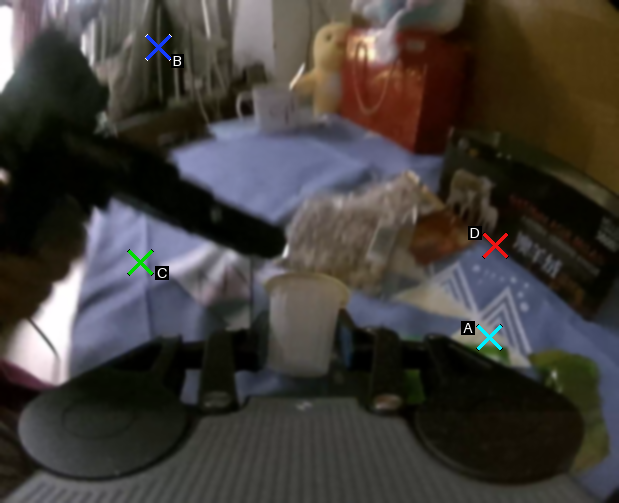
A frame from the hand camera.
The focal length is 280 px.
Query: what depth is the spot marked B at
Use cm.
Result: Around 59.5 cm
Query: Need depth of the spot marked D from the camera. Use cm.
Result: Around 21.6 cm
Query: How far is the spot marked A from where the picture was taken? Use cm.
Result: Around 14.5 cm
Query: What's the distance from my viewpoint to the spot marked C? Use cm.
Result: Around 21.9 cm
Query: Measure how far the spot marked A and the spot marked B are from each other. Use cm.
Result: Around 92.7 cm
